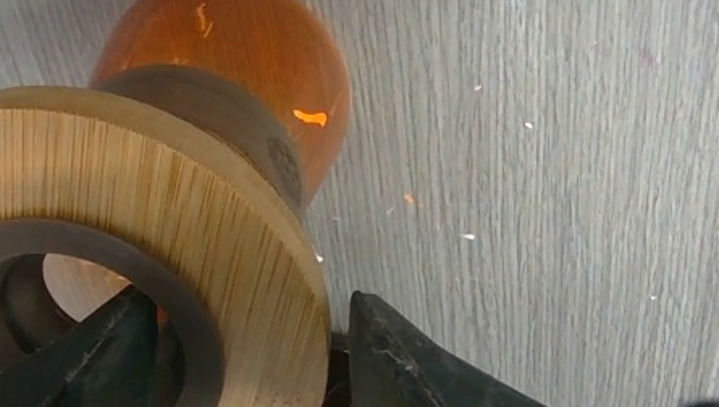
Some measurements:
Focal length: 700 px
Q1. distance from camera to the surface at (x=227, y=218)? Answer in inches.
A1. The distance from the camera to the surface at (x=227, y=218) is 4.6 in.

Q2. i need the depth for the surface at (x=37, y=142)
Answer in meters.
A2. The surface at (x=37, y=142) sits 0.109 m from the camera.

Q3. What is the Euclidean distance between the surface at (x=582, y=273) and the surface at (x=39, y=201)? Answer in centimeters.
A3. The segment joining the surface at (x=582, y=273) and the surface at (x=39, y=201) has a length of 22.8 cm.

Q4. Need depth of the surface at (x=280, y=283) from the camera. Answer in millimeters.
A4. The surface at (x=280, y=283) sits 124 mm from the camera.

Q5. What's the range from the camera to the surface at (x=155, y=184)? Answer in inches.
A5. The distance from the camera to the surface at (x=155, y=184) is 4.5 in.

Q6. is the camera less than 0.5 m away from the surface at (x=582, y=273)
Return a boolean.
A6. true

